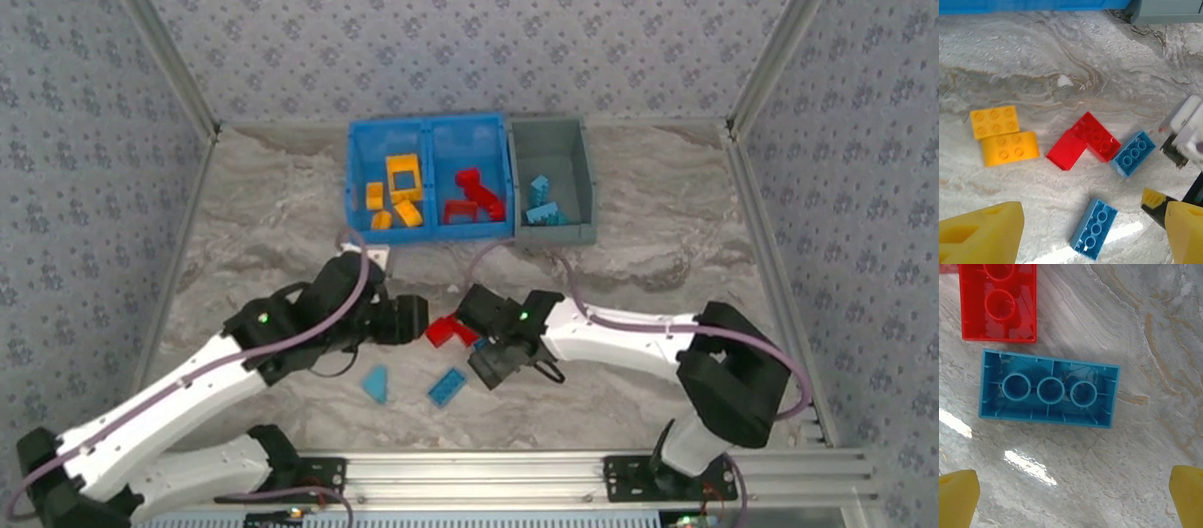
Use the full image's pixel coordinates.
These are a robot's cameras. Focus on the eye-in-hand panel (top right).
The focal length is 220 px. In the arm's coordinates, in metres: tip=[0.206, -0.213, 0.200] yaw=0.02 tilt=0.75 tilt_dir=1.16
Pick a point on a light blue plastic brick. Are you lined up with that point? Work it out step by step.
Light blue plastic brick: pixel (1133, 153)
Going straight down, the gripper lands at: (1039, 193)
Gap right in the picture: about 0.123 m
Gap up in the picture: about 0.052 m
Picture right, in the arm's axes = (cos(yaw), sin(yaw)) = (cos(0.02), sin(0.02)) = (1.000, 0.020)
Picture up, in the arm's axes = (-sin(yaw), cos(yaw)) = (-0.020, 1.000)
Move = gap right * picture right + gap up * picture up = 0.123 * (1.000, 0.020) + 0.052 * (-0.020, 1.000) = (0.122, 0.054) m
New position = tip + move = (0.206, -0.213) + (0.122, 0.054) = (0.328, -0.159) m
Length of the move = sqrt(0.122^2 + 0.054^2) = 0.133 m
Lined up (within 0.02 m)? 0.133 >= 0.02, so no
